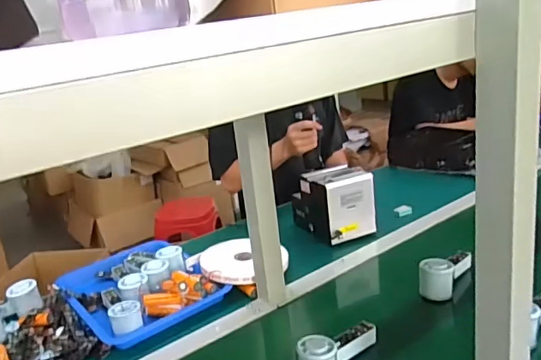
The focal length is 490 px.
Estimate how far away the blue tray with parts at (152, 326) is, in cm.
99.8
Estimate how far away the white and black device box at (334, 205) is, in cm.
116.5
